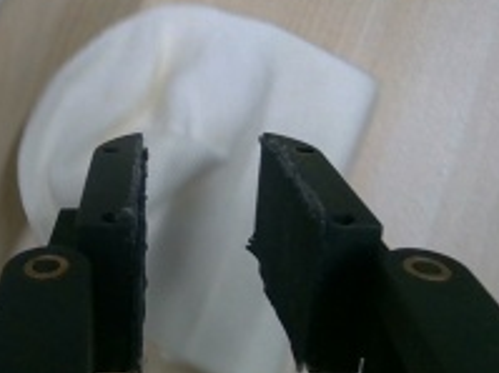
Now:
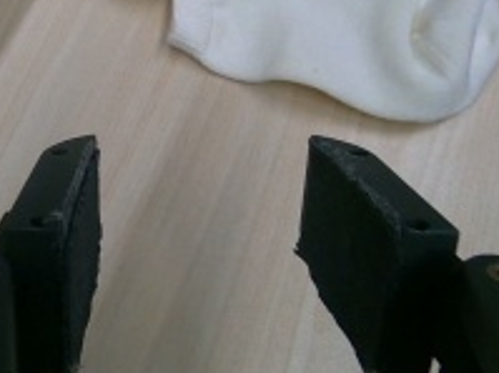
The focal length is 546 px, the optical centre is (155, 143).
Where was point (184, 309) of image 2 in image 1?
out of view
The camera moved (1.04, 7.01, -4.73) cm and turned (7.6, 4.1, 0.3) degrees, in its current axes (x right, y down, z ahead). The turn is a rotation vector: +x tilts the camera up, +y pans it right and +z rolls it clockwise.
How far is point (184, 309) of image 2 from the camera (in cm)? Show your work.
Same point in image 1: out of view, so can't triangulate
Depth by eye ≈ 16.3 cm
